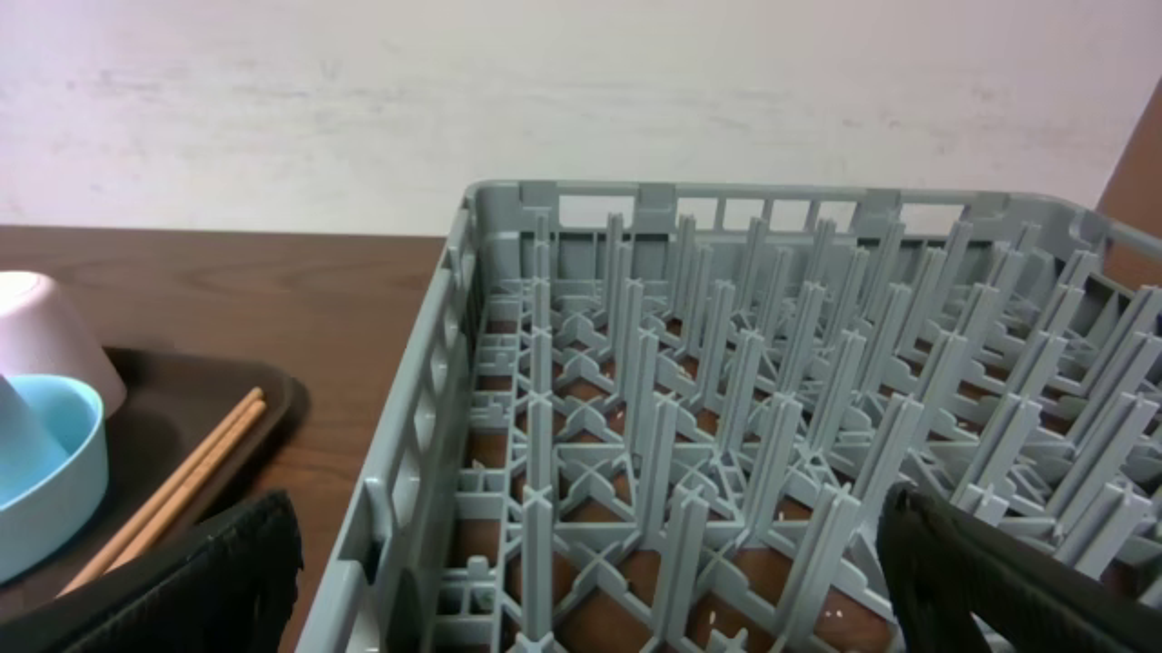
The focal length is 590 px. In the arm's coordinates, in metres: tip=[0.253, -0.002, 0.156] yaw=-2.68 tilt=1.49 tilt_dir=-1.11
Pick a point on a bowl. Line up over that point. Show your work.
Bowl: pixel (46, 514)
Going straight down, the gripper lands: below the image
Error right in the image: about -0.231 m
Error up in the image: about 0.116 m
Image right, in the arm's axes = (cos(yaw), sin(yaw)) = (cos(-2.68), sin(-2.68)) = (-0.895, -0.445)
Image up, in the arm's axes = (-sin(yaw), cos(yaw)) = (0.445, -0.895)
Move = error right * image right + error up * image up = -0.231 * (-0.895, -0.445) + 0.116 * (0.445, -0.895) = (0.258, -0.001) m
Target = tip + move = (0.253, -0.002) + (0.258, -0.001) = (0.511, -0.003) m
Length of the move = sqrt(0.258^2 + (-0.001)^2) = 0.258 m
Lined up already (within 0.02 m)? 0.258 >= 0.02, so no
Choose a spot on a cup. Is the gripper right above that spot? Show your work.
Cup: pixel (49, 345)
Going straight down, the gripper lands: below the image
Error right in the image: about -0.282 m
Error up in the image: about 0.201 m
Image right, in the arm's axes = (cos(yaw), sin(yaw)) = (cos(-2.68), sin(-2.68)) = (-0.895, -0.445)
Image up, in the arm's axes = (-sin(yaw), cos(yaw)) = (0.445, -0.895)
Move = error right * image right + error up * image up = -0.282 * (-0.895, -0.445) + 0.201 * (0.445, -0.895) = (0.342, -0.054) m
Target = tip + move = (0.253, -0.002) + (0.342, -0.054) = (0.595, -0.056) m
Length of the move = sqrt(0.342^2 + (-0.054)^2) = 0.346 m
Lined up (within 0.02 m)? 0.346 >= 0.02, so no
